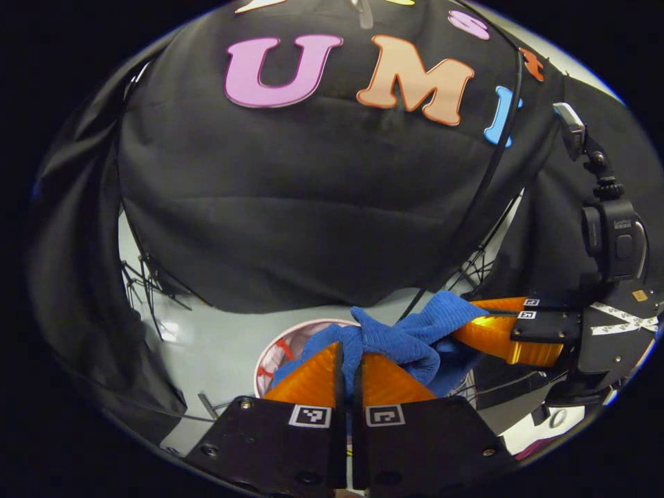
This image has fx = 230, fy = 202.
the point at (343,178)/the point at (220,274) closer to camera: The point at (343,178)
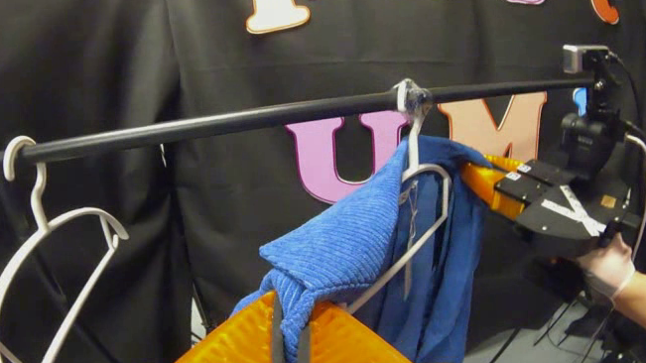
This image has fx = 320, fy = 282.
the point at (308,353)/the point at (469,56) closer to camera: The point at (308,353)
